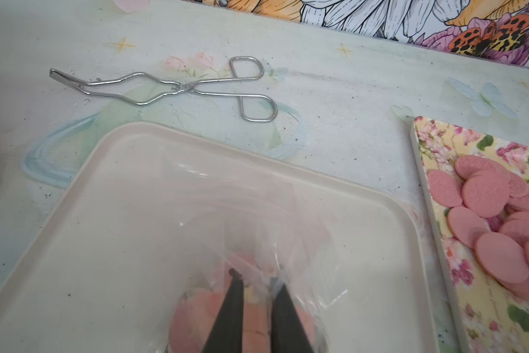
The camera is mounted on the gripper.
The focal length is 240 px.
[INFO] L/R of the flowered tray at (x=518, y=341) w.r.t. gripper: right
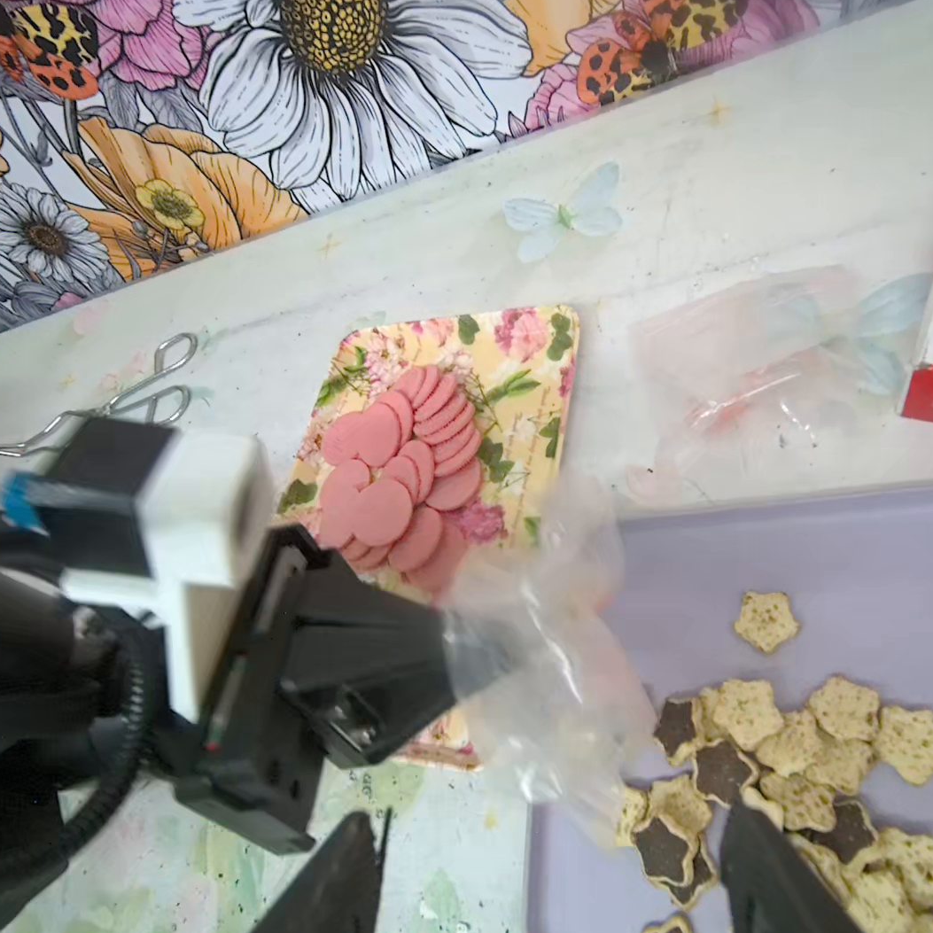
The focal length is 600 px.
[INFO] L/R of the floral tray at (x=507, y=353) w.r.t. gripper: left
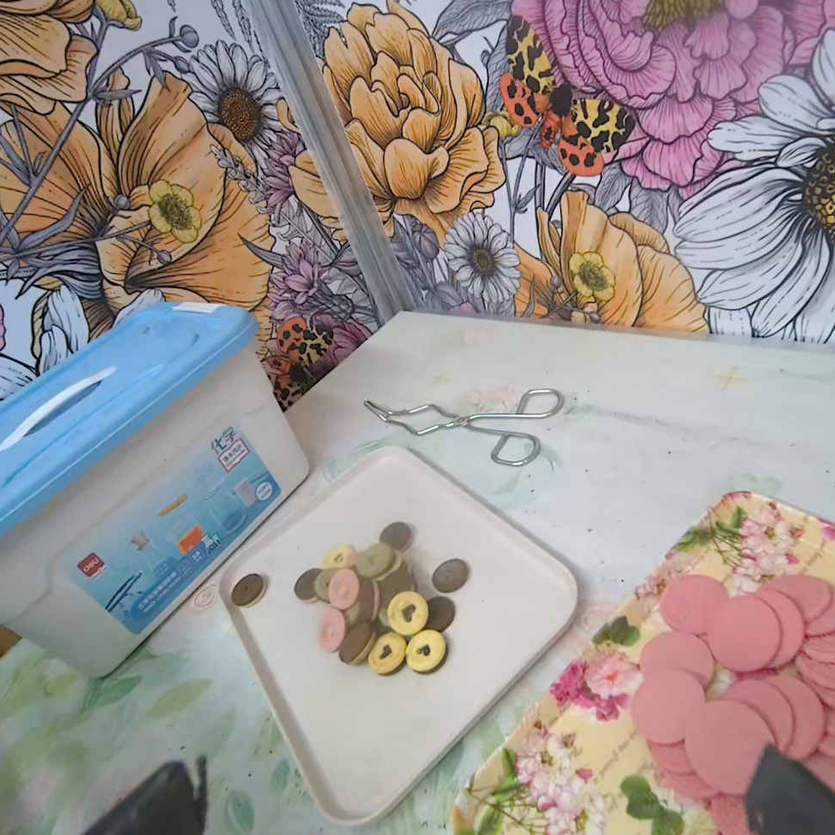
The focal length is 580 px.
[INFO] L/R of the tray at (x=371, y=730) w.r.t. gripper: left
